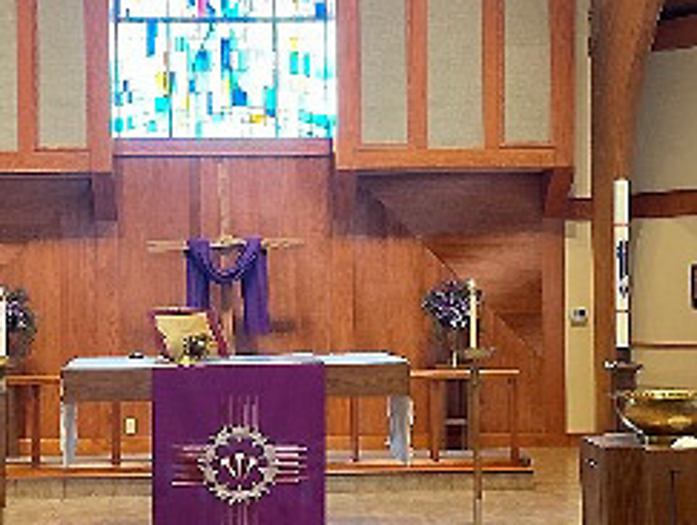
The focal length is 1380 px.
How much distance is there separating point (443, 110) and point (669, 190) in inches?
82.6

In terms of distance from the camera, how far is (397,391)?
8192mm

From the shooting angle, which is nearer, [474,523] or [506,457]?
[474,523]

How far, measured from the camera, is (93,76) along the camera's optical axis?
11.2m

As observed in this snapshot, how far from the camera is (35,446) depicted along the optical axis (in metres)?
10.0

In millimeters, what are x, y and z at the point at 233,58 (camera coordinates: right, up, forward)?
(-981, 1730, 11776)

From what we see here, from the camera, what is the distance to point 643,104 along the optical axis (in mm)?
12107

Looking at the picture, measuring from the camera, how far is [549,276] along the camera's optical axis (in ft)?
39.5

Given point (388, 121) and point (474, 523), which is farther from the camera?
point (388, 121)

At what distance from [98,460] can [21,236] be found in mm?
2228

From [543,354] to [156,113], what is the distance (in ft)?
12.8

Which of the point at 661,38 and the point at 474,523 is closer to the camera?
the point at 474,523

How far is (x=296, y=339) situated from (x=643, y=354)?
2.99 m

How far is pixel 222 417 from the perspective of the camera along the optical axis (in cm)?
769

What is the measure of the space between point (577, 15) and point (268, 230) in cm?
313

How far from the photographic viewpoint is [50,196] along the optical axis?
11.5 metres

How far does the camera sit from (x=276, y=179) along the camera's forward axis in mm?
11756

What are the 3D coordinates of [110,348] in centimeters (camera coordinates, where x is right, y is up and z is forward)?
(-202, -73, 1159)

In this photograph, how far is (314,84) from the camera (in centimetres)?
1185

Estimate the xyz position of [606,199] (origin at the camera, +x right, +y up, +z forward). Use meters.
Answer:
(2.12, 0.52, 11.68)

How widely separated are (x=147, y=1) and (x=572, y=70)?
11.8ft
